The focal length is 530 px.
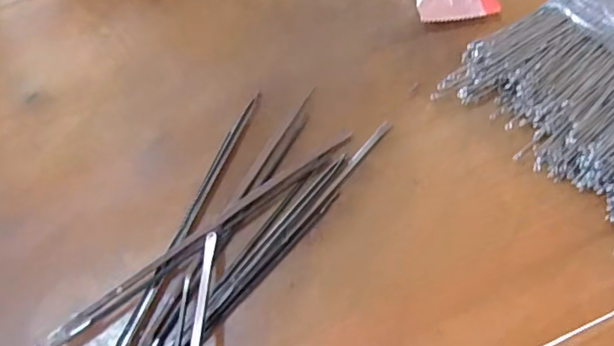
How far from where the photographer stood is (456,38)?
13.37 inches

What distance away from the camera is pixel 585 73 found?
30.0cm

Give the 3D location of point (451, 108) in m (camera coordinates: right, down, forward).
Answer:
(0.087, -0.039, 0.317)

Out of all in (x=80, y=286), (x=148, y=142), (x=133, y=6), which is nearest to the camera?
(x=80, y=286)

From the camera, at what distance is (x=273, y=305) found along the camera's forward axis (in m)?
0.272

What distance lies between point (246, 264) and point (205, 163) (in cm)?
6.3

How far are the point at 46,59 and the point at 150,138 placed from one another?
3.48 inches

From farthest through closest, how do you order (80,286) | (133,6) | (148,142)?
(133,6) → (148,142) → (80,286)

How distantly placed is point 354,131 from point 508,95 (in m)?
0.093

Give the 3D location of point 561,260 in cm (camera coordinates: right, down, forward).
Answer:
(13.5, 4.6, 28.3)

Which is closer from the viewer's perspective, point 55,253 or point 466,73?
point 55,253

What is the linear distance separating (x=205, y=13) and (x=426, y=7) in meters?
0.143

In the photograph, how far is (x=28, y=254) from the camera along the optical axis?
27.9 cm

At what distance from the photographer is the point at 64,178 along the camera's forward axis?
295 mm

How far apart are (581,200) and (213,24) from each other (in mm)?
244

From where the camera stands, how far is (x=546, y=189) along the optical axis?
299mm

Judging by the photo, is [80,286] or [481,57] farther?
[481,57]

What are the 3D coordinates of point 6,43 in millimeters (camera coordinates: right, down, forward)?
(-188, -81, 333)

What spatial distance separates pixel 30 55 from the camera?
329 mm

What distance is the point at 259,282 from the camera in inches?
10.87

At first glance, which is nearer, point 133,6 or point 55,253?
point 55,253

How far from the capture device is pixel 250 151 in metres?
0.303

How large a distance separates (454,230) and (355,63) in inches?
4.64
